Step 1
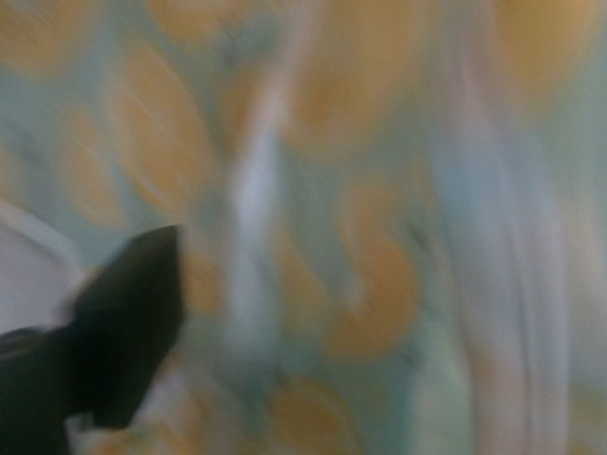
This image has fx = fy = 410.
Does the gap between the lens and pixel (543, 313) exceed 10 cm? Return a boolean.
True

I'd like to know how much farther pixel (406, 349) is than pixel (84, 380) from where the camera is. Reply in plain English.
Compared with pixel (84, 380), pixel (406, 349) is farther from the lens by 9.8 cm.

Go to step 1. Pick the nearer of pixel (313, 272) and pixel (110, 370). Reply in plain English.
Between pixel (313, 272) and pixel (110, 370), the one that comes first in depth is pixel (110, 370).

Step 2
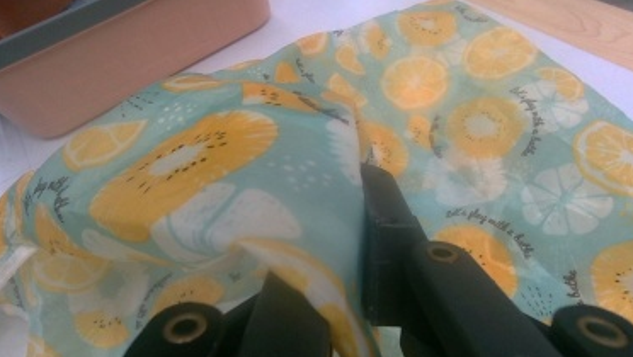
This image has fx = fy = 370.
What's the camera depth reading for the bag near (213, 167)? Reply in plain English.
The bag near (213, 167) has a depth from the camera of 8.8 cm.

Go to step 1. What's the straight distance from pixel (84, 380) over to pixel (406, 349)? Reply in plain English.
The distance separating pixel (84, 380) and pixel (406, 349) is roughly 12.9 cm.

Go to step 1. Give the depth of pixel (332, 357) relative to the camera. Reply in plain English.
Pixel (332, 357) is at a depth of 16.7 cm.

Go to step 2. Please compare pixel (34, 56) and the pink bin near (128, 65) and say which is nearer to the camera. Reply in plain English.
Pixel (34, 56) and the pink bin near (128, 65) differ in depth, and the closer of them is pixel (34, 56).

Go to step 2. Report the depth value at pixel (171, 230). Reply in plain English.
Pixel (171, 230) appears at a camera distance of 8.3 cm.

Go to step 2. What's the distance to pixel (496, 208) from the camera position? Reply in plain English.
The z-distance from the camera to pixel (496, 208) is 21.4 cm.

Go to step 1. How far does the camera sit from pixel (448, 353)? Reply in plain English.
The photo places pixel (448, 353) at a depth of 17.0 cm.

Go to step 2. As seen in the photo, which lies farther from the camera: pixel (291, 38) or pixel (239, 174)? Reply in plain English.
Between pixel (291, 38) and pixel (239, 174), the one lying at greater depth is pixel (291, 38).

